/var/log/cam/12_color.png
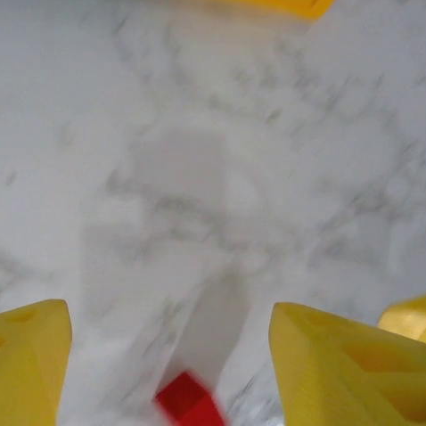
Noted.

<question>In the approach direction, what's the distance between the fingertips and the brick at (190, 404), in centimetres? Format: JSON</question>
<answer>{"result_cm": 6.5}</answer>
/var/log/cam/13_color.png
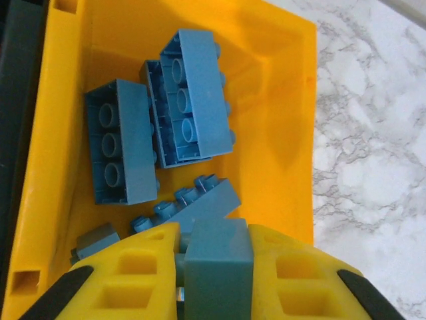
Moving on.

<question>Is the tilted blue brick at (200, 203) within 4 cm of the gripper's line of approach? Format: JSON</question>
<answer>{"result": true}</answer>
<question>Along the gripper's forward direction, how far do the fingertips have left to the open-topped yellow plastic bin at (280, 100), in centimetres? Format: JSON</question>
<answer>{"result_cm": 7.6}</answer>
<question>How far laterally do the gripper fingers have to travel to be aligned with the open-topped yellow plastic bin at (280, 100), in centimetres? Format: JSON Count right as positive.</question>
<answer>{"right_cm": 3.6}</answer>
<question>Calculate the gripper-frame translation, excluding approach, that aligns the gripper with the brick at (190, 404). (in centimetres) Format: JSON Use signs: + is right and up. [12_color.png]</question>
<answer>{"right_cm": 1.3, "up_cm": -14.6}</answer>
